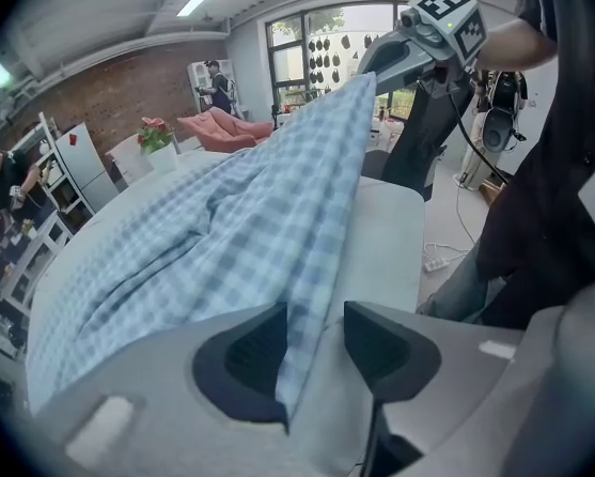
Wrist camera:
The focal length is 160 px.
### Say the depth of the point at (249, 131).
1452 mm

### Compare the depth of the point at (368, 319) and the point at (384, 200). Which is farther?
The point at (384, 200)

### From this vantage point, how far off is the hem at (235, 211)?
191 mm

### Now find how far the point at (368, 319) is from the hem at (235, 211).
178 mm

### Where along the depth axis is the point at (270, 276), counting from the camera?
129 mm

